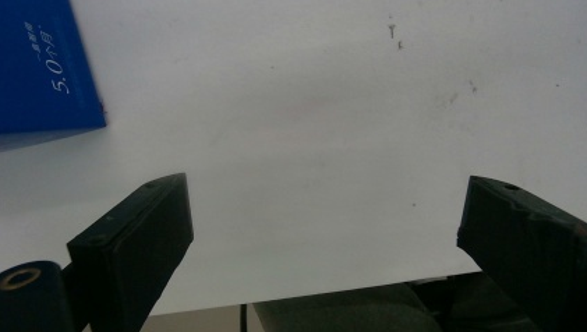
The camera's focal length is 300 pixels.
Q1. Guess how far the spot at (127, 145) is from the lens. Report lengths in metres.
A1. about 0.195 m

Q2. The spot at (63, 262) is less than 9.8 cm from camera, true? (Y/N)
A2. N

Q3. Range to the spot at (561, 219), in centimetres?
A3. about 6.2 cm

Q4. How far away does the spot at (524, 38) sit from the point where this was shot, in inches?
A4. about 6.9 in

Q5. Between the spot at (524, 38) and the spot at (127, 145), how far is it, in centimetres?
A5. about 25.2 cm

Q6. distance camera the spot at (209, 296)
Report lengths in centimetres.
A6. about 21.3 cm

